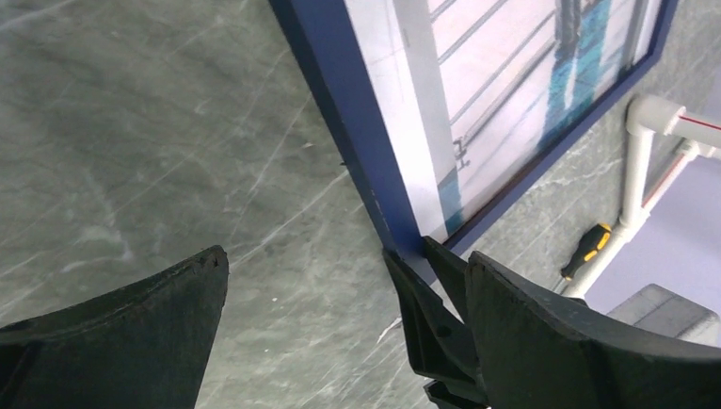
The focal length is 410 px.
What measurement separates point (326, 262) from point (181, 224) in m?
0.100

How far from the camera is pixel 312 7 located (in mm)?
154

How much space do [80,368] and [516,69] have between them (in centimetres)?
27.1

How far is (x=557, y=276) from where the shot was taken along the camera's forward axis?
657 millimetres

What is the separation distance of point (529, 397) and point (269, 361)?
0.215 meters

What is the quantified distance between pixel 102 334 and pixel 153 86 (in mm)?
97

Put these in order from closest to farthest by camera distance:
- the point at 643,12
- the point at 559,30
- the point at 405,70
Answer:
the point at 405,70 < the point at 559,30 < the point at 643,12

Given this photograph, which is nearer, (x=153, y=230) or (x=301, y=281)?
(x=153, y=230)

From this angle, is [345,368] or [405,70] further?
[345,368]

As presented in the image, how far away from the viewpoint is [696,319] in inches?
5.46

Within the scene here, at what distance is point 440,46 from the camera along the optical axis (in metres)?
0.212

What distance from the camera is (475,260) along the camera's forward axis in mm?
136

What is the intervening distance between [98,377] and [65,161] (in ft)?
0.304

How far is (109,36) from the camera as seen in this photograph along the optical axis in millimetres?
128

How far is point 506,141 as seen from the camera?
0.304 metres

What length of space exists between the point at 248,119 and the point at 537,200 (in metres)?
0.352

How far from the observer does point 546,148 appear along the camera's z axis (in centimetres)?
34.7

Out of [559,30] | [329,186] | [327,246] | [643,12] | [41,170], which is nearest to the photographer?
[41,170]

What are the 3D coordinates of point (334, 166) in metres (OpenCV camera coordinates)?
(-0.014, -0.020, 0.218)

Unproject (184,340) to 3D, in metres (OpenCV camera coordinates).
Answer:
(-0.049, 0.038, 0.113)

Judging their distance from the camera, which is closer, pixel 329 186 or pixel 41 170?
pixel 41 170

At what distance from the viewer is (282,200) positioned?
0.207m

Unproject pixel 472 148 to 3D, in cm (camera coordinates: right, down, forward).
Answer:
(7.7, -3.8, 27.8)
